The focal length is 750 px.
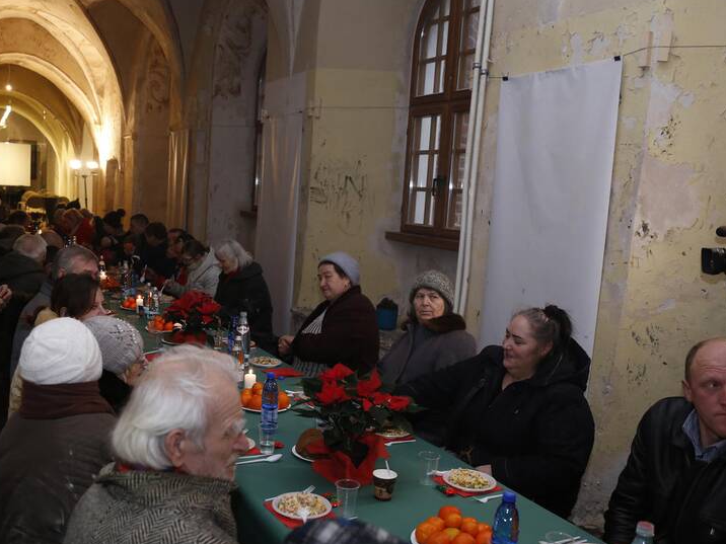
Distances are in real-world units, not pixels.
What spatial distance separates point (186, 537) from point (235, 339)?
3.44 meters

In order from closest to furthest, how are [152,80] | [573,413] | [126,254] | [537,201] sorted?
[573,413] → [537,201] → [126,254] → [152,80]

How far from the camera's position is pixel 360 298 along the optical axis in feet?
17.6

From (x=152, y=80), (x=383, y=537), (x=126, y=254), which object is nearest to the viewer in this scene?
(x=383, y=537)

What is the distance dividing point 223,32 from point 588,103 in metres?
9.00

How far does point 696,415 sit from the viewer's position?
2955mm

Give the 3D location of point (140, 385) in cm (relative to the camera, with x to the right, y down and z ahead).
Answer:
(-60, 30, 196)

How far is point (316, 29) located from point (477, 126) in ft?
10.7

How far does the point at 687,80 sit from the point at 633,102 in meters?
0.31

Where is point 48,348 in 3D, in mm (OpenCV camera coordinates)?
(-1165, 284, 2693)

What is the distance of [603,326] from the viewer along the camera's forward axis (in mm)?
4947

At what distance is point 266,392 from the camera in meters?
3.43

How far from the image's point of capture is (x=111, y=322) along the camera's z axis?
13.0 ft

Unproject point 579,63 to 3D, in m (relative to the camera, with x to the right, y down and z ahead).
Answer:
(1.43, -1.38, 5.18)

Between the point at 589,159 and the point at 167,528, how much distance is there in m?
4.19

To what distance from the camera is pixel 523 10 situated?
571 centimetres

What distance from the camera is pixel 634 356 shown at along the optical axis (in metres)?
4.88

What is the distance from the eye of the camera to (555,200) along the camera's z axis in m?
5.37

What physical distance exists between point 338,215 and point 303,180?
0.56 m

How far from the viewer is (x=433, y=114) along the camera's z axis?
8.48m

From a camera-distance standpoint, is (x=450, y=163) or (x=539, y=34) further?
(x=450, y=163)

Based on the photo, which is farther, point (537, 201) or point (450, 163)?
point (450, 163)

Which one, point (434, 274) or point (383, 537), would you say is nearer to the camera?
point (383, 537)
